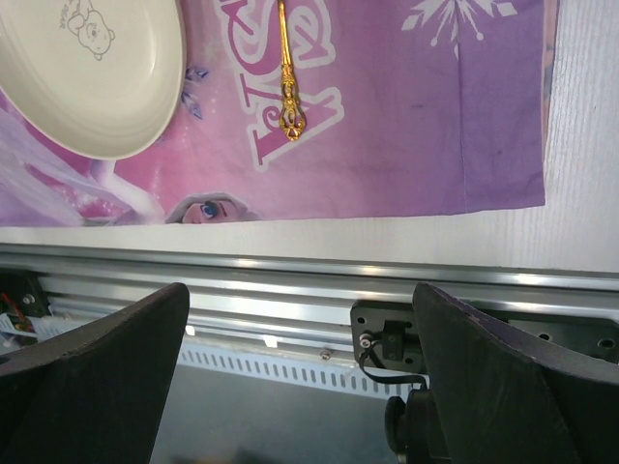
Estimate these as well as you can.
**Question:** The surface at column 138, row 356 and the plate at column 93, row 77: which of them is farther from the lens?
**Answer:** The plate at column 93, row 77.

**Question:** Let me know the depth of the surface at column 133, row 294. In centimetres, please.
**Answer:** About 43.0 centimetres.

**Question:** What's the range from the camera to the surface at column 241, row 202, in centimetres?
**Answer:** About 32.0 centimetres.

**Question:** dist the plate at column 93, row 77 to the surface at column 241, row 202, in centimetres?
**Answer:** About 15.9 centimetres.

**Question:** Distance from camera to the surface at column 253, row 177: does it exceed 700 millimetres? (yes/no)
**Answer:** No.

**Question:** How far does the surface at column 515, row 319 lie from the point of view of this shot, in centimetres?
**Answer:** About 28.8 centimetres.

